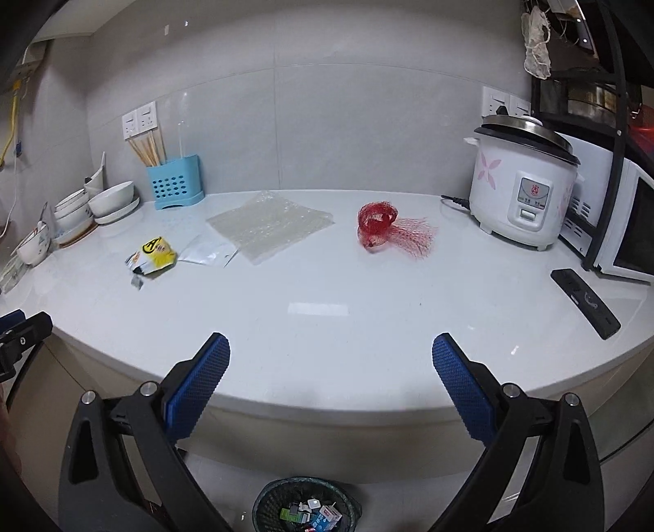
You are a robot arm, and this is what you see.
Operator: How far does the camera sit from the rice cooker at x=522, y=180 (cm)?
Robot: approx. 31.9 centimeters
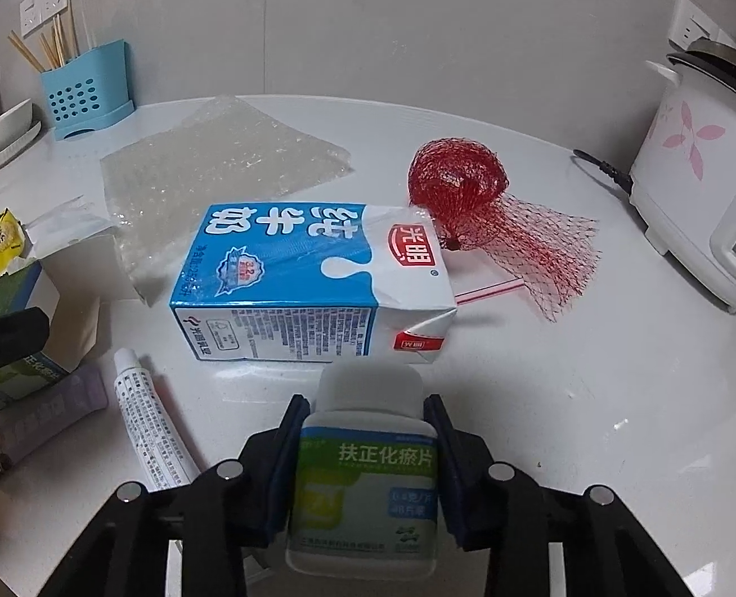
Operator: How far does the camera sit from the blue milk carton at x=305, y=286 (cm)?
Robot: approx. 12.3 centimeters
